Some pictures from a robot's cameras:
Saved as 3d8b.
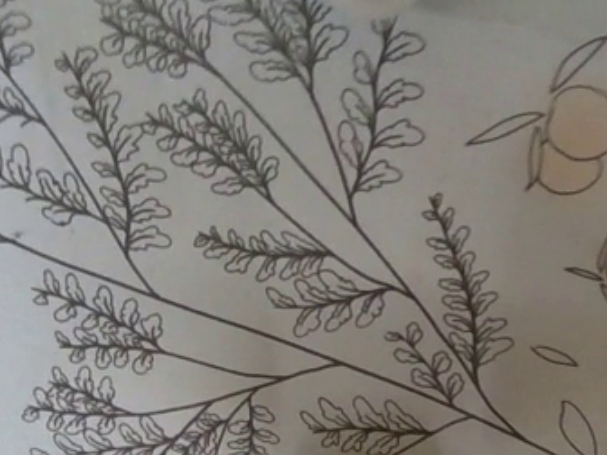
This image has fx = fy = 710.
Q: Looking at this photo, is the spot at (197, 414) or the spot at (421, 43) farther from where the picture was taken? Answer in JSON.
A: {"estimate": "spot at (197, 414)"}
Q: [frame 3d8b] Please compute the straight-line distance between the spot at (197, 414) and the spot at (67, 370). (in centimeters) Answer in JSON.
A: {"estimate_cm": 2.0}
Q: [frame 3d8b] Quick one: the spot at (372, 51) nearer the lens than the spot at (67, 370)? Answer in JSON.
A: {"estimate": true}
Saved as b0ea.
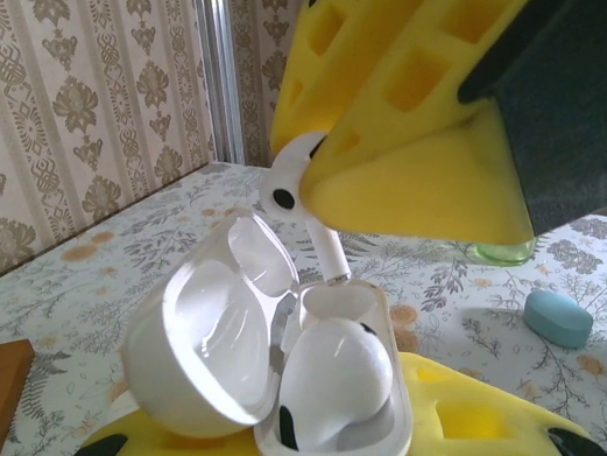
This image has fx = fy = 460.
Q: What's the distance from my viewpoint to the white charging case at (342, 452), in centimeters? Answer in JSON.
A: {"estimate_cm": 5.6}
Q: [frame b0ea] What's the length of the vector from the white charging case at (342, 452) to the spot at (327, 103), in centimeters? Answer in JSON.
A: {"estimate_cm": 6.5}
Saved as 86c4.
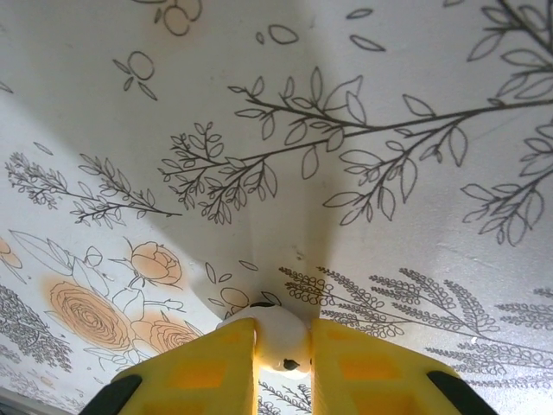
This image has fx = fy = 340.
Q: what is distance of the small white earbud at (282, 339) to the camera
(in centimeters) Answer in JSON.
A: {"estimate_cm": 8.6}
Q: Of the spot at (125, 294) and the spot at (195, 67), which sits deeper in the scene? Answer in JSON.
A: {"estimate": "spot at (125, 294)"}
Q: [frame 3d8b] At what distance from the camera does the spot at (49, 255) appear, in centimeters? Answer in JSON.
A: {"estimate_cm": 10.1}
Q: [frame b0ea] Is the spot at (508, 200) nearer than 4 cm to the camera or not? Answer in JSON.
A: {"estimate": false}
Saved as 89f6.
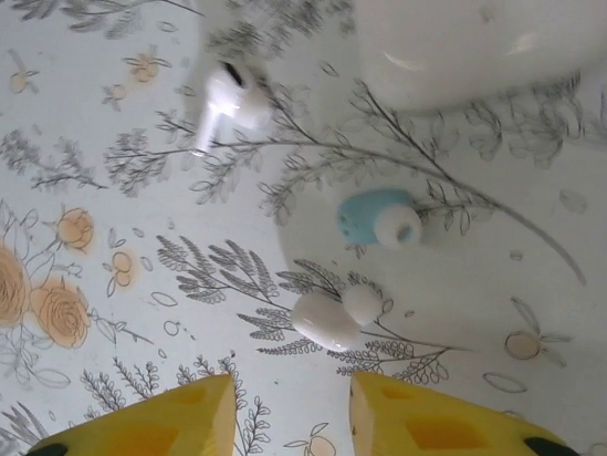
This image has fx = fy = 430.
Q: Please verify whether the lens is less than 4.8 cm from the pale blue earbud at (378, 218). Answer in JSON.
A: {"estimate": false}
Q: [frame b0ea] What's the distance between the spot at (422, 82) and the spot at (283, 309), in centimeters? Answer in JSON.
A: {"estimate_cm": 4.5}
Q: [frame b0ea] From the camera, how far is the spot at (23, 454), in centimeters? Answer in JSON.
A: {"estimate_cm": 33.2}
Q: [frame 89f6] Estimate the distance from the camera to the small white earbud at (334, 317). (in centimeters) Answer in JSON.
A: {"estimate_cm": 13.0}
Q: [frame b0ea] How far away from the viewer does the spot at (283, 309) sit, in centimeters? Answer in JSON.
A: {"estimate_cm": 8.2}
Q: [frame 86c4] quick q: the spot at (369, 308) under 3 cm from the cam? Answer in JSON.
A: {"estimate": false}
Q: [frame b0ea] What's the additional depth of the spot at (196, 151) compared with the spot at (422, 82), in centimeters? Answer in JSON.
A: {"estimate_cm": 76.7}
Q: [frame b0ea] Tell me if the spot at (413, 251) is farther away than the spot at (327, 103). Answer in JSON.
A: {"estimate": true}
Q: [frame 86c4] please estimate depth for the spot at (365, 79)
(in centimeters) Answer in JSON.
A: {"estimate_cm": 5.6}
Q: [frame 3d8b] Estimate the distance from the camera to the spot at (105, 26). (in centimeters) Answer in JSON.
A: {"estimate_cm": 9.0}
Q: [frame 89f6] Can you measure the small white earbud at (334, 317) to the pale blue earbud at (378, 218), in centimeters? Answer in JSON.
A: {"estimate_cm": 3.4}
